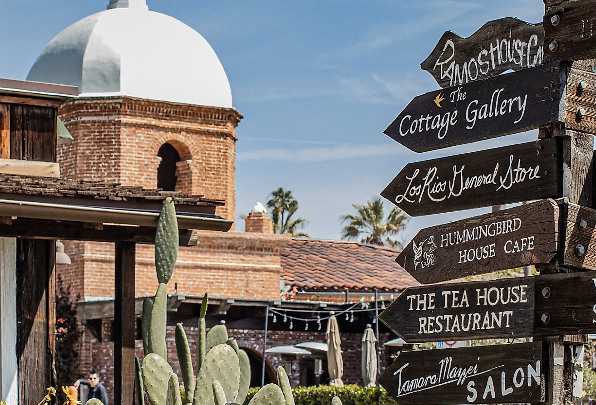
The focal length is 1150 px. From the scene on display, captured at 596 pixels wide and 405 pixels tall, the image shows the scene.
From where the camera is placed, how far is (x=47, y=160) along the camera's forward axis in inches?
423

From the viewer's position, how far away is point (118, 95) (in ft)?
91.8

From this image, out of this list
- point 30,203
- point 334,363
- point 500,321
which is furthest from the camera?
point 334,363

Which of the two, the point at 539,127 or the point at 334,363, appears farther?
the point at 334,363

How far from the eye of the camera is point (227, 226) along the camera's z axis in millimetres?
10115

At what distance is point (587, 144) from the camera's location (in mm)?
4060

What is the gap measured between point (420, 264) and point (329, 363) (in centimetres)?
1843

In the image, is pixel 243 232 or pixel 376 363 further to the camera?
pixel 243 232

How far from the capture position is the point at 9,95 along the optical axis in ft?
34.6

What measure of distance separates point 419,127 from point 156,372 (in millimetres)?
1814

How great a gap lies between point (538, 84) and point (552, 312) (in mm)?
802

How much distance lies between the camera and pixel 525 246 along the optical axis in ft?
12.9

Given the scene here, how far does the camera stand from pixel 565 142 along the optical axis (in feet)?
13.1

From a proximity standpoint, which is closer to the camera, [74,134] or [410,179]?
[410,179]

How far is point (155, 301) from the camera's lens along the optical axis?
21.6ft

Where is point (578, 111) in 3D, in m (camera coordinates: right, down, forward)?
(0.95, -0.31, 4.01)

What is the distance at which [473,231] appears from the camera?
4.14 metres

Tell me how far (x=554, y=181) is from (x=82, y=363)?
902 inches

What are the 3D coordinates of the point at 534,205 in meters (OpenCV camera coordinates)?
(0.79, 0.01, 3.92)

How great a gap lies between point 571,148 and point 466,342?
17.2 m

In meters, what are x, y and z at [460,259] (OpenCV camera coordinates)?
(0.58, 0.21, 4.16)

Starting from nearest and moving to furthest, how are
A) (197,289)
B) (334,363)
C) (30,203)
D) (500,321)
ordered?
(500,321) < (30,203) < (334,363) < (197,289)

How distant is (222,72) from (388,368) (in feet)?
84.6
